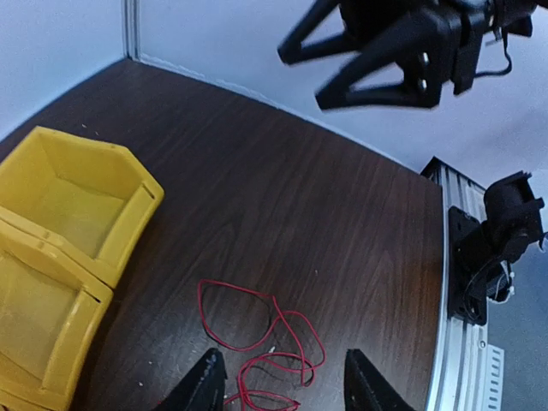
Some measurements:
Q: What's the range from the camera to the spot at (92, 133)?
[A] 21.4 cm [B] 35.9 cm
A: [B]
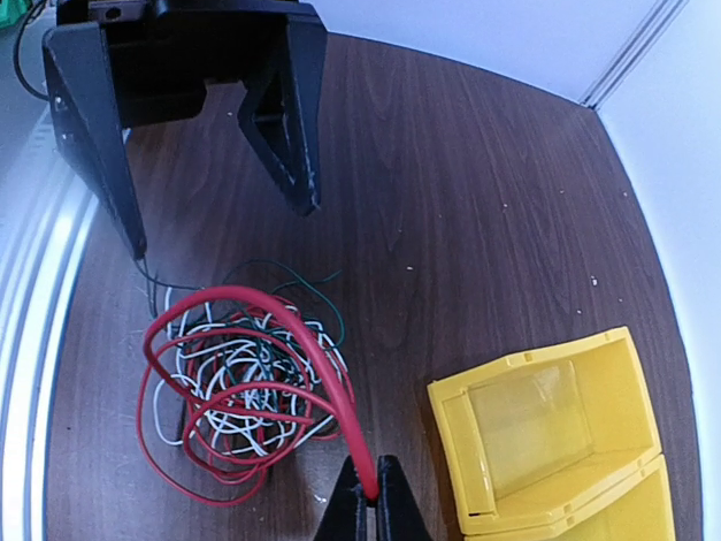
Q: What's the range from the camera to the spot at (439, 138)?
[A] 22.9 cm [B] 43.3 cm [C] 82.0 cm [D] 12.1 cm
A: [B]
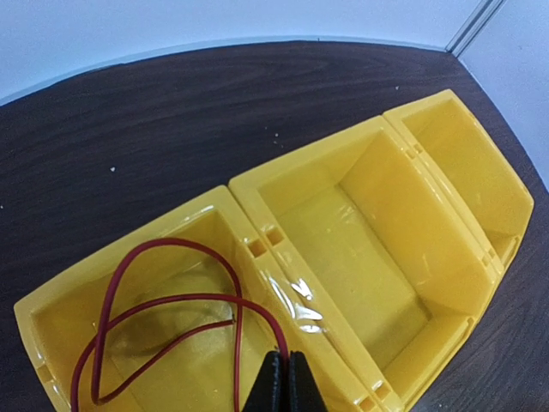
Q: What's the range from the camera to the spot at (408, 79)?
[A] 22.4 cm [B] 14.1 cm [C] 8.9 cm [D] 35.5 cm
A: [D]
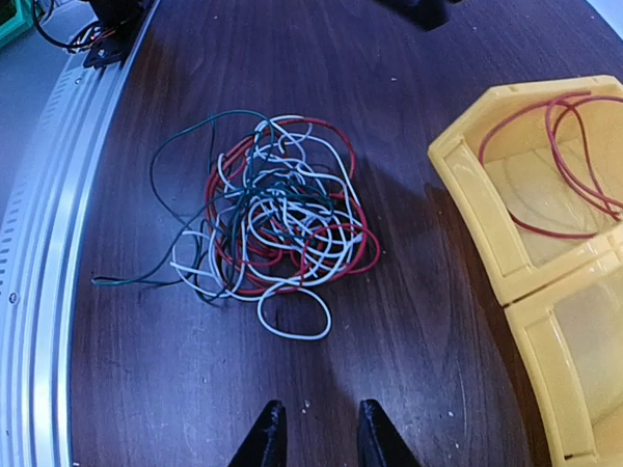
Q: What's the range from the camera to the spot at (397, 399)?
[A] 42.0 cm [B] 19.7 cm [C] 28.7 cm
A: [B]
